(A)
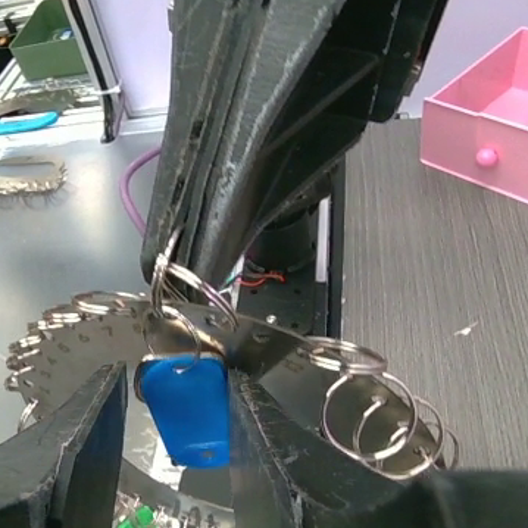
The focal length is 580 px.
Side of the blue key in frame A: left.
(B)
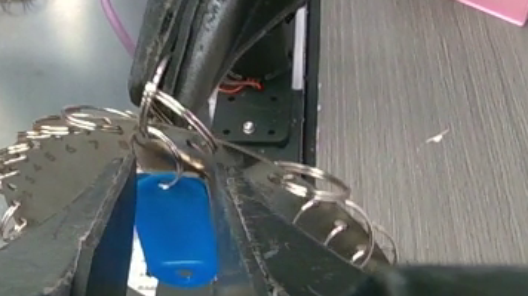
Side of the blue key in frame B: left.
